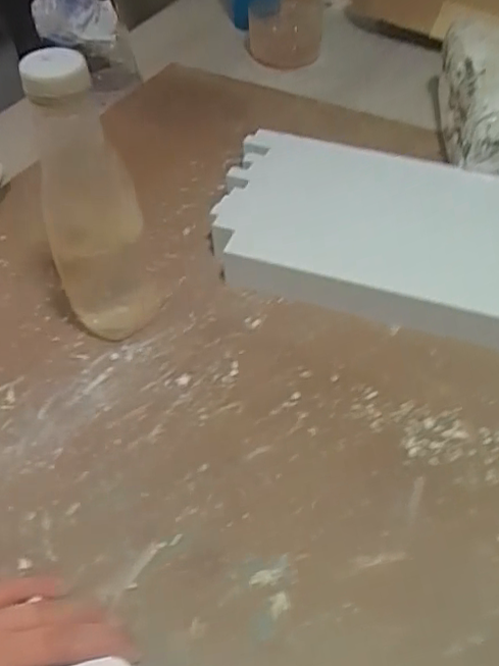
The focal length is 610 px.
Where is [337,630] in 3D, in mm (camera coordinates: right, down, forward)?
(54, 182, 372)

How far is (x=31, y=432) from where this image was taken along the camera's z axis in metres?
0.48

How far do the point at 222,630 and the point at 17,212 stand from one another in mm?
470

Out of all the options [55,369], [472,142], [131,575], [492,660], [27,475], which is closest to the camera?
[492,660]

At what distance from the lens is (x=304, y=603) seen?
384mm

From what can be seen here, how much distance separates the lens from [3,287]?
59.3cm

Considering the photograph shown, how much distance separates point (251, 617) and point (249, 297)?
0.915 ft

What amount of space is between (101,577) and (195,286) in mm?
274

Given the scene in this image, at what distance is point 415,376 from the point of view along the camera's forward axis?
0.49m

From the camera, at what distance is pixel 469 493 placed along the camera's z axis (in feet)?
1.40

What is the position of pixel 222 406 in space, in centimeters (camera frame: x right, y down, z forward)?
(-2.1, 5.8, 48.6)

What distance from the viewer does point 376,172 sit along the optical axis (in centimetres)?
60.8

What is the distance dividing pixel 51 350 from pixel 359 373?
0.861 ft

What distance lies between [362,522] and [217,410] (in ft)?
0.46

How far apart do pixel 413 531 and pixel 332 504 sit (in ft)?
0.19

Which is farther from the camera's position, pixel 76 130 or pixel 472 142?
pixel 472 142

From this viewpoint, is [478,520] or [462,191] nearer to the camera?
[478,520]

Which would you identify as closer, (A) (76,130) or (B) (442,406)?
(A) (76,130)

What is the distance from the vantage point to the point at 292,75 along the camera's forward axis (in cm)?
86.1

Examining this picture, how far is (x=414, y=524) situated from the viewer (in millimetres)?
413

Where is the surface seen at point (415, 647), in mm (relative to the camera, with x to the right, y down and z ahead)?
(100, 189, 363)

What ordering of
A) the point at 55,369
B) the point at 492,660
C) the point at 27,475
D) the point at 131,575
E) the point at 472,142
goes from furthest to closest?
1. the point at 472,142
2. the point at 55,369
3. the point at 27,475
4. the point at 131,575
5. the point at 492,660

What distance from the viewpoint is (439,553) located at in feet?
1.31
